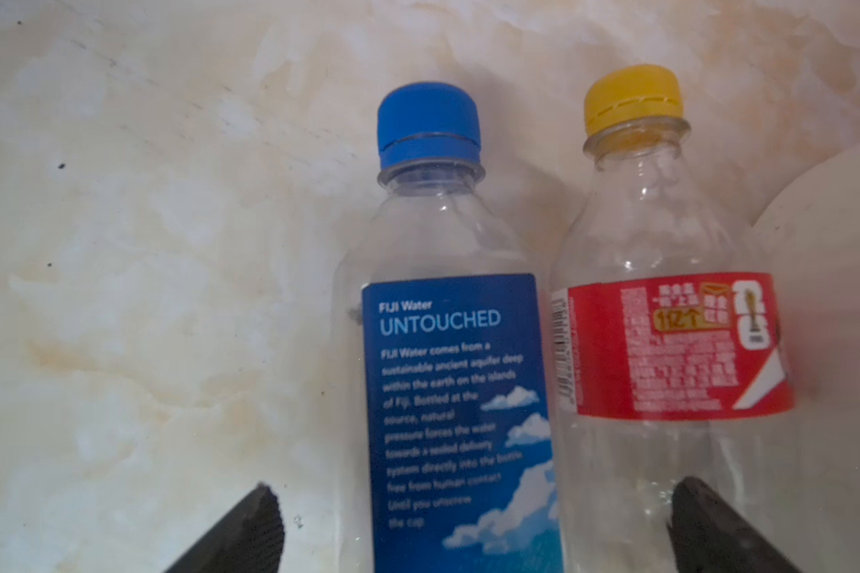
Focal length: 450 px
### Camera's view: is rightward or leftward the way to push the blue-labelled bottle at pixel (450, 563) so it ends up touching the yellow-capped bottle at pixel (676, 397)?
rightward

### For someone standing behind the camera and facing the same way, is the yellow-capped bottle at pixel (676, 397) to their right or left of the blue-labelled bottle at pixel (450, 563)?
right

